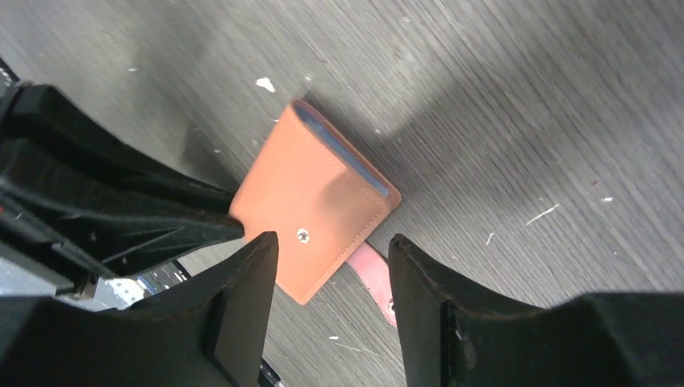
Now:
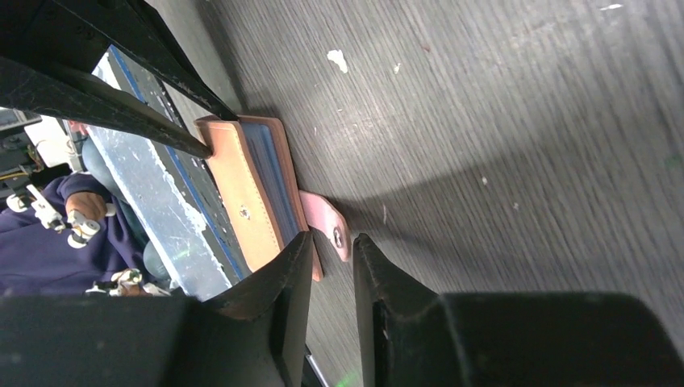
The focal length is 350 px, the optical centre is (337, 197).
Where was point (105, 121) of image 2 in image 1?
moved
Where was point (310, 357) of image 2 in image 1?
[276, 381]
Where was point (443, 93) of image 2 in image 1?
[338, 84]
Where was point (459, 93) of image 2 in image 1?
[347, 81]
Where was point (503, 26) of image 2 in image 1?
[360, 37]
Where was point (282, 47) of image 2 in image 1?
[219, 87]
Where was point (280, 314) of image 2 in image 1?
on the gripper
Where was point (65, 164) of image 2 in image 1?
out of view
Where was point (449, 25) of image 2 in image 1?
[332, 44]
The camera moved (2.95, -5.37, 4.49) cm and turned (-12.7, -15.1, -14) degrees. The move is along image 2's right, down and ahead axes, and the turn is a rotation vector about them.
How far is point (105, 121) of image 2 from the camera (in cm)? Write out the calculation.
Match in image 1: it moved, so can't triangulate
Depth ≈ 15.6 cm
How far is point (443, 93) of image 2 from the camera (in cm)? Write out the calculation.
Match in image 1: (338, 84)
Lens distortion: small
Corrected for the turn = (338, 84) rotated by (12.7, 15.1, 14) degrees = (480, -1)
Disparity in y = -1 - 93 = -94 px
Pixels from centre = -1 - 197 = -198 px
Depth = (focal length * move down - pixels from centre * move ahead) / disparity = (350 * (-5.37) - (-198) * 4.49) / (-94) = (-1879.5 - (-889.02)) / (-94) = -990.48 / (-94) = 10.5 cm
